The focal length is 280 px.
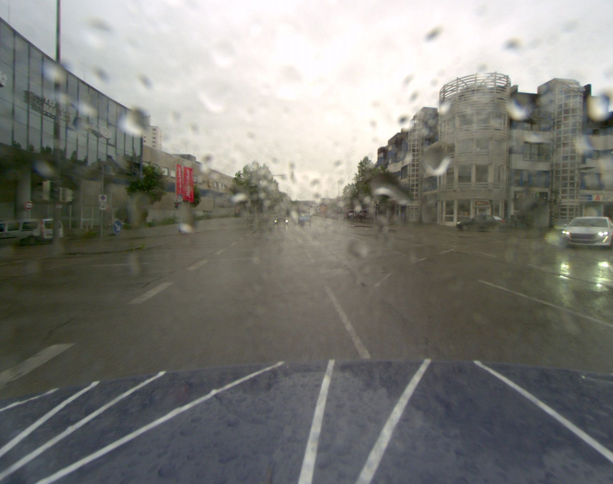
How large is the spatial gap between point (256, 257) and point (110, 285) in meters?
4.54

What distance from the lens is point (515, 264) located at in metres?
9.06

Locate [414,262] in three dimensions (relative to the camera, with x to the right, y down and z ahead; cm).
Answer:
(371, 70, 946)

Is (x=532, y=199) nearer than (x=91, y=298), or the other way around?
(x=91, y=298)

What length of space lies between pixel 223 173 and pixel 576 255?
2737 inches

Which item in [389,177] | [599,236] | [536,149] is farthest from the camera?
[389,177]

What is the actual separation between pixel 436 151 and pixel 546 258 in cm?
3255

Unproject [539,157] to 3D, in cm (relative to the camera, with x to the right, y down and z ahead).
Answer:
(2991, -1073, 3288)

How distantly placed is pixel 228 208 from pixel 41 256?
54.5 m

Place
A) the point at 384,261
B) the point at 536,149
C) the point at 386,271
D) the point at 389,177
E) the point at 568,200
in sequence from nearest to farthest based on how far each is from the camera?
the point at 386,271
the point at 384,261
the point at 568,200
the point at 536,149
the point at 389,177

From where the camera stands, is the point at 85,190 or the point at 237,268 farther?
the point at 85,190

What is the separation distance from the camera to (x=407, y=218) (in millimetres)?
43880

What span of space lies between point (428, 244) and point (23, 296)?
1477 centimetres

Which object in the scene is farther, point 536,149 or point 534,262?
point 536,149

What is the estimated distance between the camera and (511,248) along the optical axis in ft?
42.8

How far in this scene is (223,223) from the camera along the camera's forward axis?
34.7m

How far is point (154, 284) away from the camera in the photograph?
7183 mm

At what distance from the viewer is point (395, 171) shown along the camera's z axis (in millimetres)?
54147

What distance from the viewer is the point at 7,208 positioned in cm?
2741

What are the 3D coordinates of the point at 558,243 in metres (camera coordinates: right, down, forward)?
(14.23, 0.13, 14.76)

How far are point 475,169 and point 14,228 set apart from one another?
4008 centimetres

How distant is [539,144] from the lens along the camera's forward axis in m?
31.8

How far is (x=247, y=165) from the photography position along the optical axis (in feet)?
151
